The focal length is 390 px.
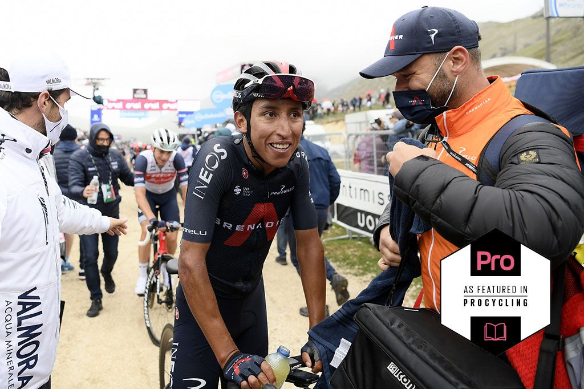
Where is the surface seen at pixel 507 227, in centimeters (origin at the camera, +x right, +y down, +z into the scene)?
(55, 8, 100)

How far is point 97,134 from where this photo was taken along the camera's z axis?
6094 millimetres

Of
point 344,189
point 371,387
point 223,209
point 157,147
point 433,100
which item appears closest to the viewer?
point 371,387

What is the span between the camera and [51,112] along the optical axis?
2.52m

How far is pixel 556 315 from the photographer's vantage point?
1122mm

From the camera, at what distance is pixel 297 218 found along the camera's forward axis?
2523 mm

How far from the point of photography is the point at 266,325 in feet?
9.23

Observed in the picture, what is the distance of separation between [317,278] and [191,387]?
1000 millimetres

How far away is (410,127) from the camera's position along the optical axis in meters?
7.63

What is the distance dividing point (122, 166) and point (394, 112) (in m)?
6.69

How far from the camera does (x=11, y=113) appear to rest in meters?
2.33

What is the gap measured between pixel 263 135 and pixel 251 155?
0.20m

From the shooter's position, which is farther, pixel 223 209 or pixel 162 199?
pixel 162 199

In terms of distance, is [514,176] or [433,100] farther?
[433,100]

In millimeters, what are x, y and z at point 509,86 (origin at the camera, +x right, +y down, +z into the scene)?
(10677, -5303, 19344)

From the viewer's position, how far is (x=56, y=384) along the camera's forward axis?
4.24 meters

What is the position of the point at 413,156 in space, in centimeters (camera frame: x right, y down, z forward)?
(39, -12, 128)

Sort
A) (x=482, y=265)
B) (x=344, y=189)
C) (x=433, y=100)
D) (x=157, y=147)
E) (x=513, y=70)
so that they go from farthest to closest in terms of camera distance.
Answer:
1. (x=513, y=70)
2. (x=344, y=189)
3. (x=157, y=147)
4. (x=433, y=100)
5. (x=482, y=265)

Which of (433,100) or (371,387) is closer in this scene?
(371,387)

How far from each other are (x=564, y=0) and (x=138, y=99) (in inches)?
1487

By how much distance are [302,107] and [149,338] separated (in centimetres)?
437

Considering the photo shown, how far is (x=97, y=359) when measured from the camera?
477 centimetres

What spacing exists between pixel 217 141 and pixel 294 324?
3.86 meters
